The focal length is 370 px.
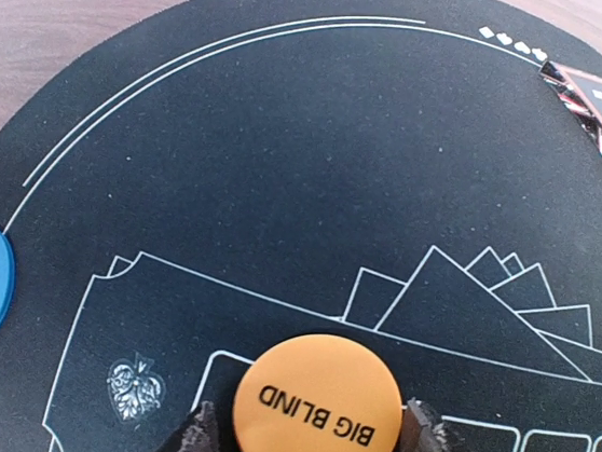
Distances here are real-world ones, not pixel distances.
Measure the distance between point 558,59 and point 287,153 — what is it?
0.536ft

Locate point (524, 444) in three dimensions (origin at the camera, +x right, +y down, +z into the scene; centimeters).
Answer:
(7.4, 7.3, 9.0)

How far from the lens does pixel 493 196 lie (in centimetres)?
12.3

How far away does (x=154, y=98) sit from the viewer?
5.50 inches

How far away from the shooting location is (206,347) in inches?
4.12

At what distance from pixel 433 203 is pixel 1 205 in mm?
176

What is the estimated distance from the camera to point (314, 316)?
108 mm

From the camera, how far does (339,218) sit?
120 mm

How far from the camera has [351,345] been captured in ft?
0.327

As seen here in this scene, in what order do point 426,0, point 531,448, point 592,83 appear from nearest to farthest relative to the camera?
point 531,448, point 592,83, point 426,0

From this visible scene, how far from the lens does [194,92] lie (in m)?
0.140

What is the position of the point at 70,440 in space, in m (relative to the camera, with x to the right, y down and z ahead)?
(-0.077, 0.072, 0.091)

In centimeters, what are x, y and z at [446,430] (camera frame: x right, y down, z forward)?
(3.4, 4.8, 7.2)

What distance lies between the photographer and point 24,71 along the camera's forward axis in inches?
6.14

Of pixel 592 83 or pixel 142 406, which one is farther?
pixel 592 83

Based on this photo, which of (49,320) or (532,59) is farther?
(532,59)

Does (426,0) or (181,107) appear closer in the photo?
(181,107)

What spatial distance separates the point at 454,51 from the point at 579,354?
0.142 meters

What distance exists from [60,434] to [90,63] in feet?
0.541

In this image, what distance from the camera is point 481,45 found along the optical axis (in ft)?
0.502

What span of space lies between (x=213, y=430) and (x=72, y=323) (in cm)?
6.3

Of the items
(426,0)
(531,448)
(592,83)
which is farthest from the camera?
(426,0)

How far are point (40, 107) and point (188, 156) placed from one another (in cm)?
9.3
